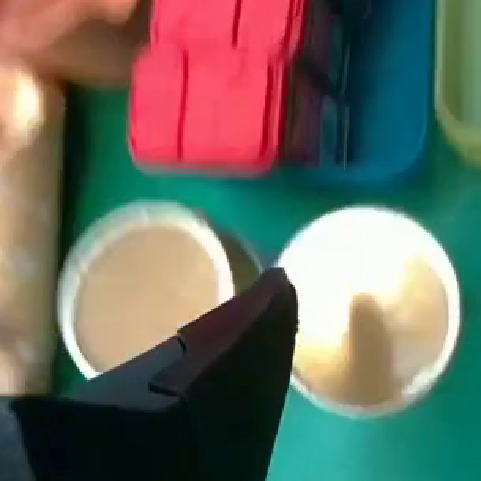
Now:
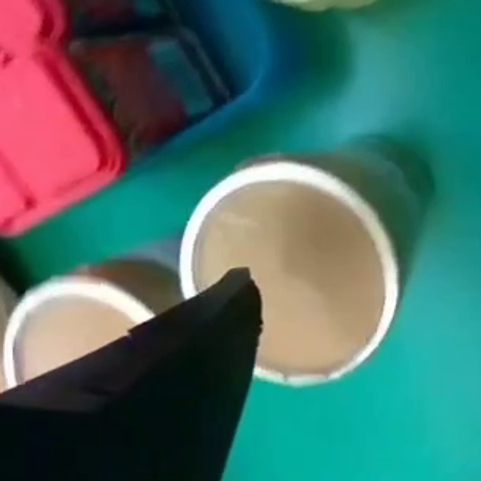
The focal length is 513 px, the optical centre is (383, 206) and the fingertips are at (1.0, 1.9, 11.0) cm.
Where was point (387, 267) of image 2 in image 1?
[450, 331]
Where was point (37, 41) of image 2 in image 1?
[273, 47]
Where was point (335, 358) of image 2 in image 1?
[367, 397]
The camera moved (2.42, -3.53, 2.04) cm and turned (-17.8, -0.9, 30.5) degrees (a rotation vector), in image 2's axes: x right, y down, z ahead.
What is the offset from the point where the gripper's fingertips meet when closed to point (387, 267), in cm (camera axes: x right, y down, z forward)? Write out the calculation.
Match in image 1: (450, 331)
Lens distortion: small
Corrected for the turn = (450, 331) rotated by (17.8, 0.9, -30.5) degrees = (469, 124)
Parallax in y = 124 − 267 = -143 px
Pixels from centre = 124 − 206 = -82 px
Depth = (focal length × move down − pixels from centre × move ahead) / parallax = (513 × (-3.53) − (-82) × 2.04) / (-143) = (-1810.89 − (-167.28)) / (-143) = -1643.61 / (-143) = 11.5 cm
Right of the camera = (x − centre x) × depth / focal length = (387 − 383) × 11.5 / 513 = 0.1 cm
Down from the camera = (y − centre y) × depth / focal length = (267 − 206) × 11.5 / 513 = 1.4 cm
From the fingertips = (right, down, depth) − fingertips = (0.1, 1.4, 11.5) − (1.0, 1.9, 11.0) = (-0.9, -0.5, 0.5) cm
Is that point where the fingertips would close? maybe
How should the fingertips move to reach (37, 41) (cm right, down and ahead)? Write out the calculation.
Match in image 1: (273, 47)
Lens distortion: small
Corrected for the turn = (273, 47) rotated by (17.8, 0.9, -30.5) degrees = (148, -50)
Parallax in x = 148 − 37 = 111 px
Pixels from centre = 148 − 383 = -235 px
Depth = (focal length × move right − pixels from centre × move ahead) / parallax = (513 × 2.42 − (-235) × 2.04) / 111 = (1241.46 − (-479.4)) / 111 = 1720.86 / 111 = 15.5 cm
Right of the camera ≈ -10.6 cm
Down from the camera ≈ -5.1 cm
From the fingertips = (right, down, depth) − fingertips = (-10.6, -5.1, 15.5) − (1.0, 1.9, 11.0) = (-11.6, -7.0, 4.5) cm
Is that point where the fingertips would close? no
